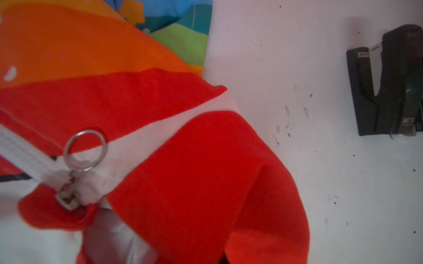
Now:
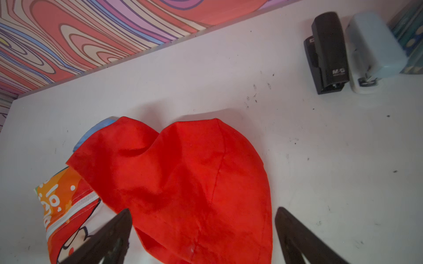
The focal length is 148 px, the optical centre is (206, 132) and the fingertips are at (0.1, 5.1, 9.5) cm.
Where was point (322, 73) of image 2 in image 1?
[380, 113]
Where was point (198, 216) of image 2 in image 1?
out of view
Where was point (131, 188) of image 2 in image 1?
out of view
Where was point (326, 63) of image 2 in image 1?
[400, 105]
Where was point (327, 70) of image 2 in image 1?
[395, 114]
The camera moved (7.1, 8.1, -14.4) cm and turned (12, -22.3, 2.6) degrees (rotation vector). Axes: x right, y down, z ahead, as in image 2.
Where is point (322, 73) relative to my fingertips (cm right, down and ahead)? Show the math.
Match in image 1: (380, 113)
Lens distortion: small
With the camera's turn undone = (380, 113) rotated by (-12, 22.3, -2.6) degrees = (646, 123)
Parallax in x = 646 - 322 = 324 px
Pixels from centre = 646 - 206 = 440 px
Depth = (focal length · move right - pixels from centre · move ahead) / parallax = (148 · 7.1 - 440 · (-14.4)) / 324 = (1050.8 - (-6336)) / 324 = 7386.8 / 324 = 22.8 cm
Right of the camera ≈ 18.0 cm
Down from the camera ≈ -8.4 cm
Offset = (right, down, depth) - fingertips = (18.0, -8.4, 22.8) - (0.1, 5.1, 9.5) = (17.9, -13.5, 13.3) cm
If I closed now, would that point be between the fingertips? no
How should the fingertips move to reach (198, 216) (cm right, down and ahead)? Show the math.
Match in image 1: out of view, so can't triangulate
Depth ≈ 20.6 cm
Right of the camera ≈ -1.0 cm
Down from the camera ≈ 11.0 cm
Offset = (right, down, depth) - fingertips = (-1.0, 11.0, 20.6) - (0.1, 5.1, 9.5) = (-1.1, 5.9, 11.1) cm
If I closed now, would that point be between the fingertips? no
